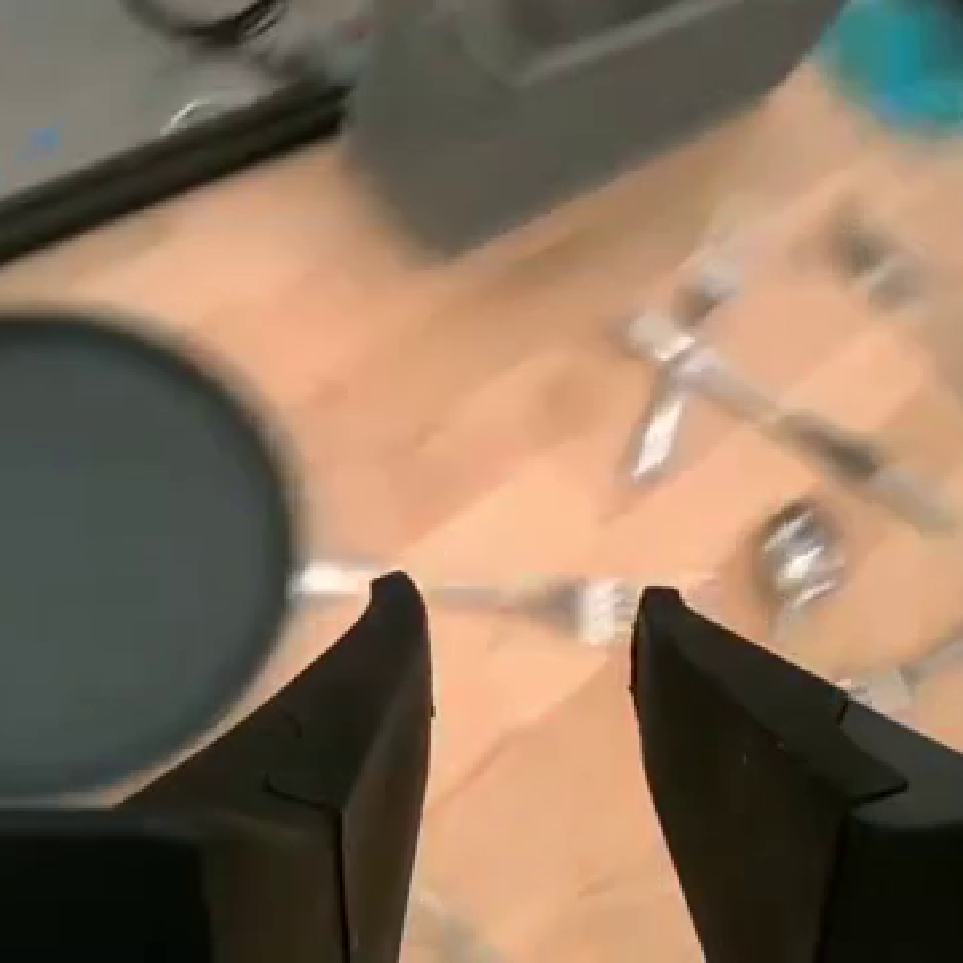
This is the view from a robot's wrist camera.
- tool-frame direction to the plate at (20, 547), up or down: down
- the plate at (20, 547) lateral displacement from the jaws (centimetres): left 17.0
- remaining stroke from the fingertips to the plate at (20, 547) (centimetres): 19.6
